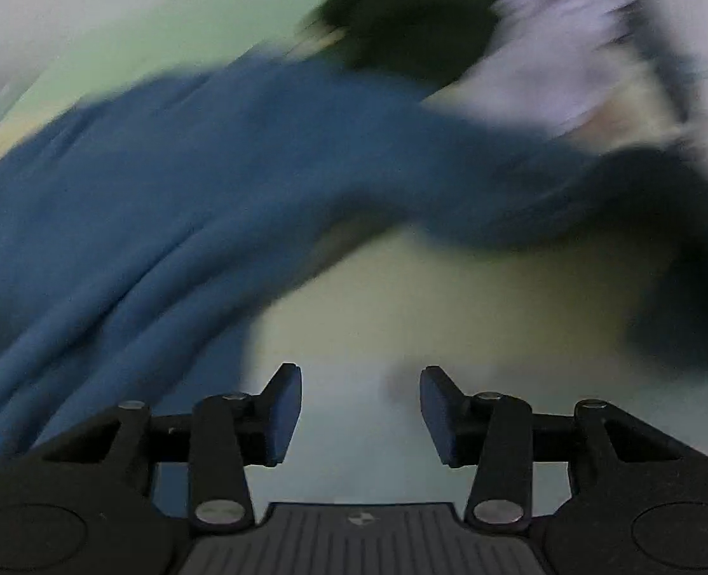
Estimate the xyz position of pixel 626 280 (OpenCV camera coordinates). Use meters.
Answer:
(0.148, -0.002, 0.228)

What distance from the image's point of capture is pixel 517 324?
0.750 feet

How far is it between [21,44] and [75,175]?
599 millimetres

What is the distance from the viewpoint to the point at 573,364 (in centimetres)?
21.2

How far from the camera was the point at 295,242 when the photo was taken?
0.881 feet

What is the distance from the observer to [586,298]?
0.750 feet

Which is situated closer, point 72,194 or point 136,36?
point 72,194

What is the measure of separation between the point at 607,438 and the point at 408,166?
0.745 feet

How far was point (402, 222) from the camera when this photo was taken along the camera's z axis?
27.7 cm

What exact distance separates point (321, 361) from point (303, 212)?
92 millimetres

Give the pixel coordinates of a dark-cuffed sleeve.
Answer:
(691, 253)

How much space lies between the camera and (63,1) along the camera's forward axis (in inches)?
22.43

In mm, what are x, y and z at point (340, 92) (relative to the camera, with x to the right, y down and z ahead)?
(-9, -130, 297)

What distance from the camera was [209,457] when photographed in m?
0.072

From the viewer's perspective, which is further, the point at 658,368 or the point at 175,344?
the point at 175,344

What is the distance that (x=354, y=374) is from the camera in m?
0.231

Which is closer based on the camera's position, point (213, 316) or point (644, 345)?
point (644, 345)

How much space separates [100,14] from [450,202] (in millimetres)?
698
